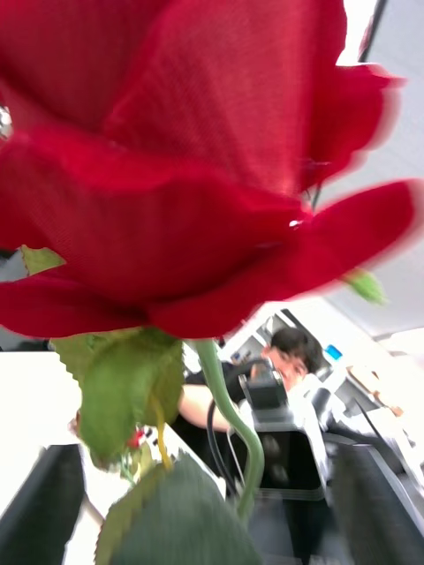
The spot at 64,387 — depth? about 33 in
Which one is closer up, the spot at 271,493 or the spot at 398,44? the spot at 271,493
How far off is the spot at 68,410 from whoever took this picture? about 28 in
